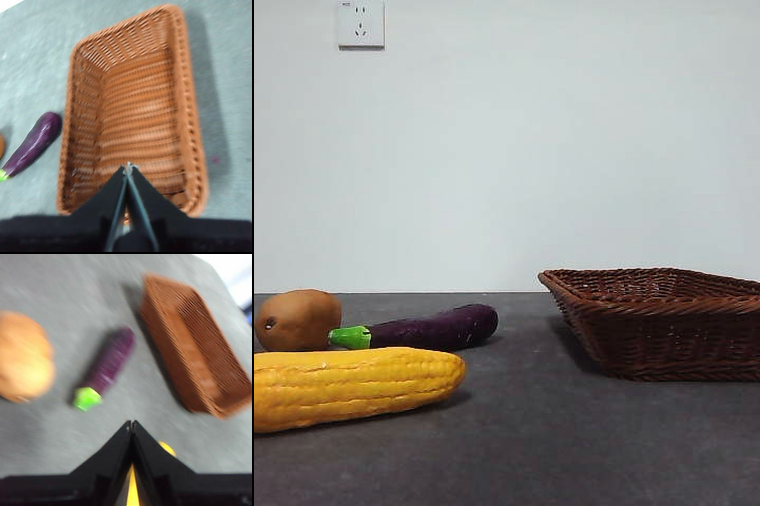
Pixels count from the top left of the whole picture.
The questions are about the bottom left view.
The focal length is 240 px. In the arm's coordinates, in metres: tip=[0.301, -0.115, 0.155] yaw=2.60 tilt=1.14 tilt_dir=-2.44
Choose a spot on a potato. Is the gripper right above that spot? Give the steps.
Potato: pixel (16, 356)
Going straight down, the gripper lands at: (44, 489)
Offset right in the picture ~ -0.065 m
Offset up in the picture ~ 0.099 m
Picture right, in the arm's axes = (cos(yaw), sin(yaw)) = (cos(2.60), sin(2.60)) = (-0.857, 0.516)
Picture up, in the arm's axes = (-sin(yaw), cos(yaw)) = (-0.516, -0.857)
Move = offset right * picture right + offset up * picture up = -0.065 * (-0.857, 0.516) + 0.099 * (-0.516, -0.857) = (0.005, -0.118) m
Target = tip + move = (0.301, -0.115) + (0.005, -0.118) = (0.306, -0.233) m
Distance to move = sqrt(0.005**2 + (-0.118)**2) = 0.118 m
Lined up (within 0.02 m)? 0.118 >= 0.02, so no
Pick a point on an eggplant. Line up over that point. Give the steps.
Eggplant: pixel (106, 365)
Going straight down, the gripper lands at: (44, 489)
Offset right in the picture ~ 0.037 m
Offset up in the picture ~ 0.150 m
Picture right, in the arm's axes = (cos(yaw), sin(yaw)) = (cos(2.60), sin(2.60)) = (-0.857, 0.516)
Picture up, in the arm's axes = (-sin(yaw), cos(yaw)) = (-0.516, -0.857)
Move = offset right * picture right + offset up * picture up = 0.037 * (-0.857, 0.516) + 0.150 * (-0.516, -0.857) = (-0.109, -0.109) m
Target = tip + move = (0.301, -0.115) + (-0.109, -0.109) = (0.192, -0.224) m
Distance to move = sqrt((-0.109)**2 + (-0.109)**2) = 0.154 m
Already lined up (within 0.02 m)? 0.154 >= 0.02, so no
